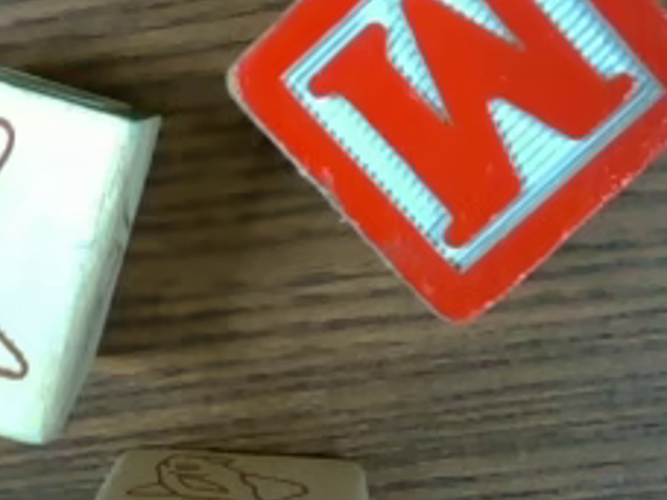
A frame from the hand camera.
Could you estimate how far the surface at (642, 45) is from the camera? Tell me briefly.
Answer:
It's 80 mm away.
Could you estimate how far the surface at (59, 150) is from the camera? Tell me briefly.
Answer:
It's 77 mm away.
Could you estimate how far the surface at (513, 138) is from the camera? Tell me briefly.
Answer:
It's 81 mm away.
Could you estimate how far the surface at (469, 83) is from the camera? Tell me briefly.
Answer:
It's 79 mm away.
Could you estimate how far the surface at (449, 296) is from the camera? Tell me briefly.
Answer:
It's 81 mm away.
Could you estimate how far the surface at (449, 305) is from the camera? Tell me briefly.
Answer:
It's 82 mm away.
